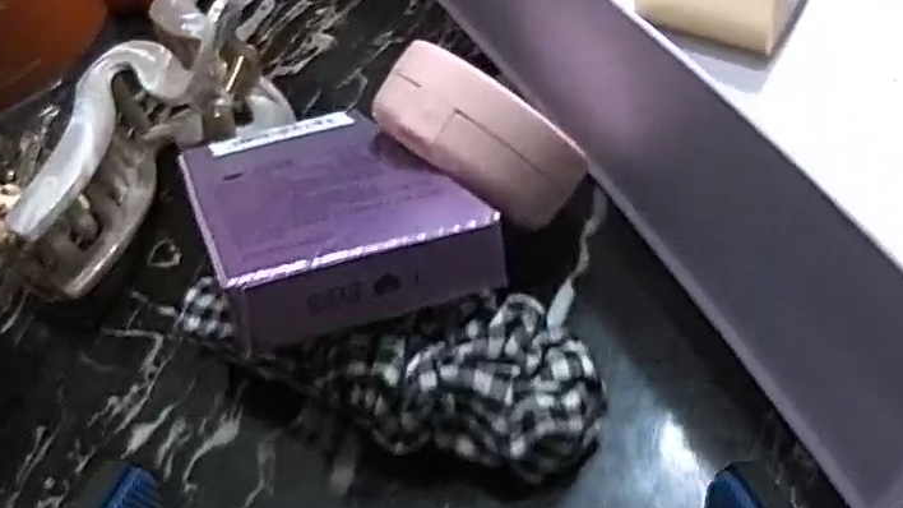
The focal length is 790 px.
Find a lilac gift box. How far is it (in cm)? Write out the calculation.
Position in the image: (324, 226)
Endpoints: (210, 254), (466, 189)
Apparent span = sqrt((466 - 210)^2 + (254 - 189)^2) = 264 px
Actual span ≈ 4.9 cm
Depth = focal length * actual span / apparent span = 790 * 4.9 / 264 = 14.7 cm
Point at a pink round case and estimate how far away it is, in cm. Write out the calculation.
Position in the image: (438, 106)
Endpoints: (390, 71), (567, 196)
Apparent span = sqrt((567 - 390)^2 + (196 - 71)^2) = 217 px
Actual span ≈ 4.7 cm
Depth = focal length * actual span / apparent span = 790 * 4.7 / 217 = 17.1 cm
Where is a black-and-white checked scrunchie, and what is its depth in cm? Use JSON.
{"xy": [481, 382], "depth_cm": 13.8}
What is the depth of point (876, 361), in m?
0.108
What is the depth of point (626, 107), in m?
0.166
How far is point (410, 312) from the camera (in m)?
0.139
